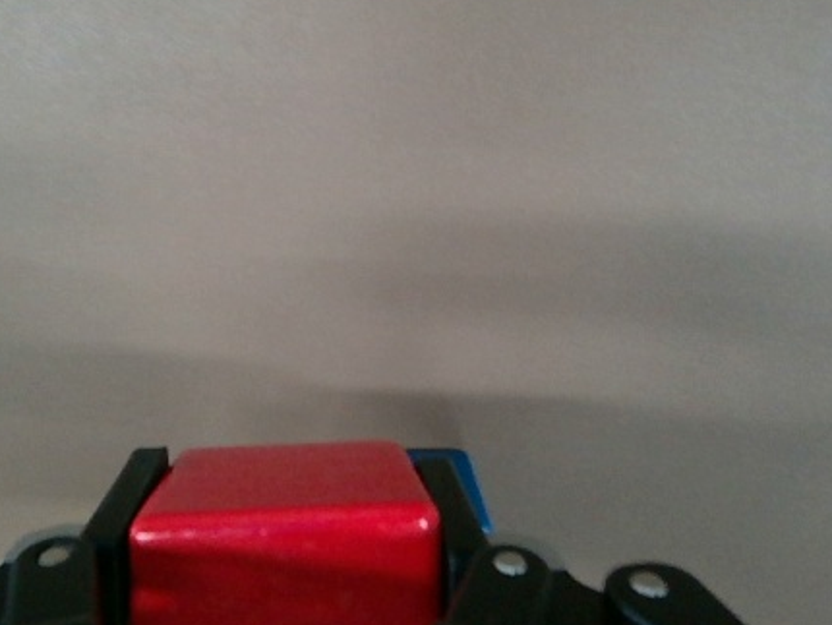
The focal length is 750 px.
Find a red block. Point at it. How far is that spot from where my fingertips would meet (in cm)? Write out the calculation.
Where the fingertips would meet: at (300, 494), depth ≈ 16.4 cm
Red block: at (287, 562), depth ≈ 12.7 cm
Forward = object depth − fingertip depth = 12.7 − 16.4 = -3.7 cm
Right of the fingertips ≈ 0.0 cm
Down from the fingertips ≈ -0.2 cm
Distance = √(forward² + right² + down²) = √((-3.7)² + 0.0² + (-0.2)²) = 3.7 cm
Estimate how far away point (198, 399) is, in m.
0.249
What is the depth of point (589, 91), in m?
0.233
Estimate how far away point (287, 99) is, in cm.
23.6
